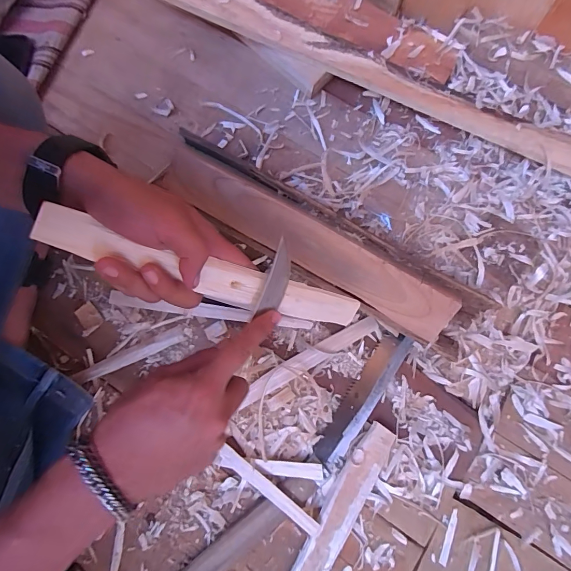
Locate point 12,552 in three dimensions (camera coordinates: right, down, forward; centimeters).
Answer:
(-15.9, 15.6, 22.4)

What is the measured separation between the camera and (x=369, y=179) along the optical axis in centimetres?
52.6

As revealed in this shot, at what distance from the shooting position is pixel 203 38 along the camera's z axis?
575mm

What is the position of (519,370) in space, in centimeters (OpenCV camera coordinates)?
(29.0, 10.5, 47.5)

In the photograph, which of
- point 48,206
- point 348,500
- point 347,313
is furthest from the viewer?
point 348,500

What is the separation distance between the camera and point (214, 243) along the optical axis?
0.948 feet

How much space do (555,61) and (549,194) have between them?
188mm

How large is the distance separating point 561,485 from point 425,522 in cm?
16.9

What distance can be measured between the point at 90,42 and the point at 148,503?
0.650 metres

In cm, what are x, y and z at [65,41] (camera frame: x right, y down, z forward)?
(-32.8, -36.3, 57.2)

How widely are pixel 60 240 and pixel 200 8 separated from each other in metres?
0.445

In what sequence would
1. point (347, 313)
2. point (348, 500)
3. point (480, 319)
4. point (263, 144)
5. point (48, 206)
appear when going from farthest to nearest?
point (263, 144), point (480, 319), point (348, 500), point (347, 313), point (48, 206)

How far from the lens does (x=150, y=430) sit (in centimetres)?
25.5

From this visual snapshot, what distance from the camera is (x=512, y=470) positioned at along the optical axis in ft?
1.494

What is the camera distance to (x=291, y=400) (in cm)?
46.9

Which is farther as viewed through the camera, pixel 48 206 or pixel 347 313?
pixel 347 313

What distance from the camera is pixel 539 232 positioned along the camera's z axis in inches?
20.12

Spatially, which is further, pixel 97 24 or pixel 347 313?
pixel 97 24

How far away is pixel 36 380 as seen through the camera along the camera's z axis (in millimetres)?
434

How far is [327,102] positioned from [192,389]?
0.464 meters

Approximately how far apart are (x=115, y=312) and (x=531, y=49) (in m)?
0.668

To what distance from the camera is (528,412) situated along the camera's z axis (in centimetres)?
46.6

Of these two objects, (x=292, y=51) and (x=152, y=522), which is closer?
(x=152, y=522)
